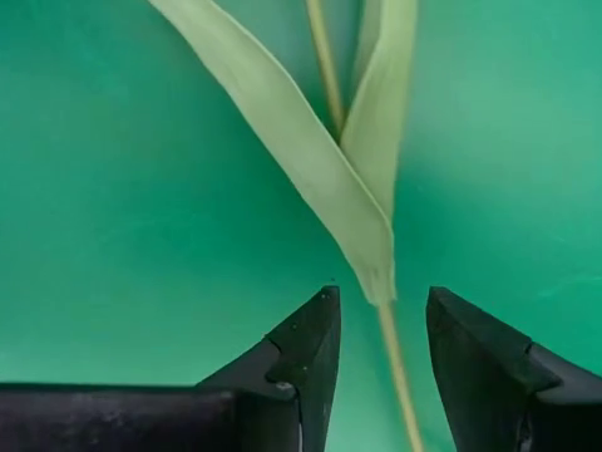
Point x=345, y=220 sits thirteen centimetres from the camera.
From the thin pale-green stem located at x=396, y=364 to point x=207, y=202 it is nine centimetres.
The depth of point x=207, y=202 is fourteen centimetres.
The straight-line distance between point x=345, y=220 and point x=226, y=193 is four centimetres.
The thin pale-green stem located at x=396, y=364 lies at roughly fifteen centimetres from the camera.
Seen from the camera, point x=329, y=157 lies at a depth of twelve centimetres.
